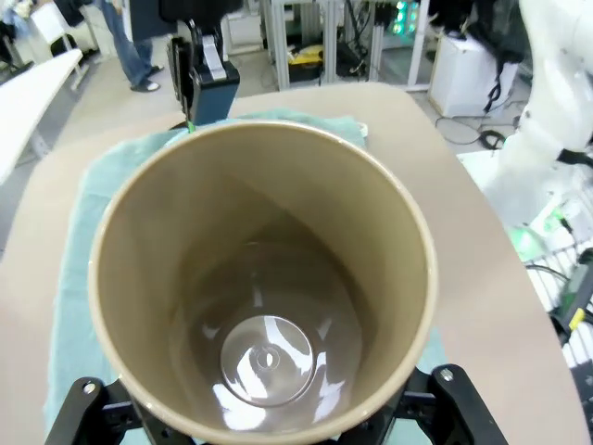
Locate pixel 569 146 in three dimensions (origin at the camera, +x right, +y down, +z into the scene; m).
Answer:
(0.383, -0.113, 0.336)

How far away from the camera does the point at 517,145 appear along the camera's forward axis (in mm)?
420

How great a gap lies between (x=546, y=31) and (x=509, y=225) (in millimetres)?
318

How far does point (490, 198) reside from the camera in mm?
505

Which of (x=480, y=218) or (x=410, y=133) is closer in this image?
(x=480, y=218)

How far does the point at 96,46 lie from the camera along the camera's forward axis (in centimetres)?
298.7

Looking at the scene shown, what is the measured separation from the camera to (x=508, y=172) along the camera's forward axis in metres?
0.456

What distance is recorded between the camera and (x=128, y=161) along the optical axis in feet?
1.224

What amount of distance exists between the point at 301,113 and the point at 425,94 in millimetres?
1983

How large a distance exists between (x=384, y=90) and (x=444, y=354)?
1.284 feet

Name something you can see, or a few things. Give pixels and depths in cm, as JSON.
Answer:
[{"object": "brown cup", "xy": [270, 279], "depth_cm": 15.6}, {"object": "white label", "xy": [214, 57], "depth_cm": 19.8}, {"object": "black housing", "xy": [202, 88], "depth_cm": 20.0}]

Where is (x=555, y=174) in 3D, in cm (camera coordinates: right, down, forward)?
(39.0, -8.0, 38.0)

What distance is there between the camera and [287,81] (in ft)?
6.054

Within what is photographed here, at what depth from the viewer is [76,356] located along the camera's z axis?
23.6 centimetres

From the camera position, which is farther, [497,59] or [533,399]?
[497,59]

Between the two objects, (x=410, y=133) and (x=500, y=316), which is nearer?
(x=500, y=316)

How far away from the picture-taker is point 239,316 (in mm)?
156

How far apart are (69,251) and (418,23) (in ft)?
7.101
